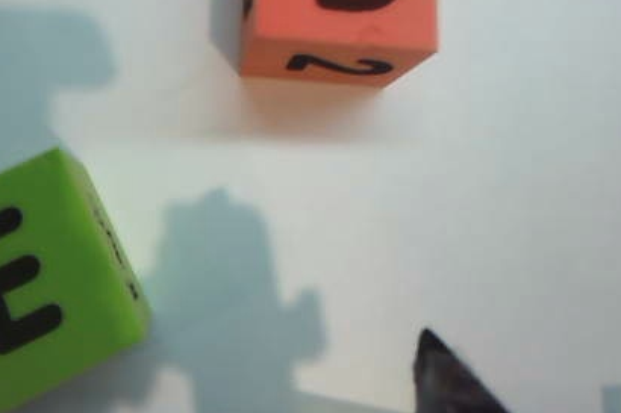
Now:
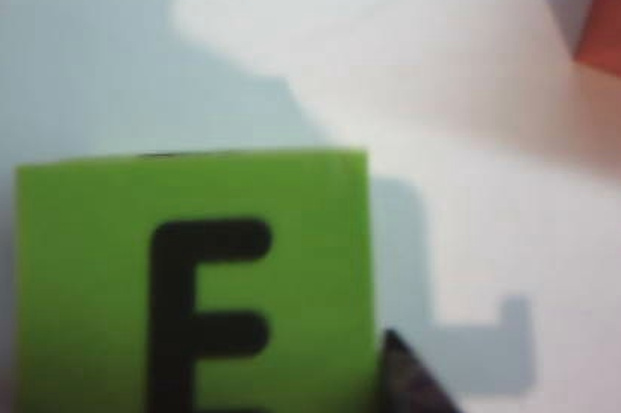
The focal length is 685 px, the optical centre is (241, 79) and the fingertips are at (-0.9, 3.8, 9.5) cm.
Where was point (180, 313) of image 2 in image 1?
out of view
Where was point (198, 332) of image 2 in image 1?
out of view
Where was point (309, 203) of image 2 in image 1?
[38, 189]
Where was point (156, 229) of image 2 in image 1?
out of view
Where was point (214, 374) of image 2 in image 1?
[16, 297]
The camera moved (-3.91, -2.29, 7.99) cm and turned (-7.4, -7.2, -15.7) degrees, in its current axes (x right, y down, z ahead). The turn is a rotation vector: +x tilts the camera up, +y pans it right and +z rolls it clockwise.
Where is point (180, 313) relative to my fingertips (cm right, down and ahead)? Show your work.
In image 1: out of view, so can't triangulate
Depth by eye ≈ 9.3 cm
Right of the camera = (x - centre x) × depth / focal length = (180 - 241) × 9.3 / 685 = -0.8 cm
Down from the camera = (y - centre y) × depth / focal length = (313 - 79) × 9.3 / 685 = 3.2 cm
Offset = (right, down, depth) - fingertips = (-0.8, 3.2, 9.3) - (-0.9, 3.8, 9.5) = (0.1, -0.6, -0.2) cm
Between the fingers? yes
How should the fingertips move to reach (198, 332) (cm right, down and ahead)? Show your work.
In image 1: out of view, so can't triangulate
Depth by eye ≈ 9.3 cm
Right of the camera = (x - centre x) × depth / focal length = (198 - 241) × 9.3 / 685 = -0.6 cm
Down from the camera = (y - centre y) × depth / focal length = (332 - 79) × 9.3 / 685 = 3.4 cm
Offset = (right, down, depth) - fingertips = (-0.6, 3.4, 9.3) - (-0.9, 3.8, 9.5) = (0.3, -0.4, -0.2) cm
Between the fingers? yes
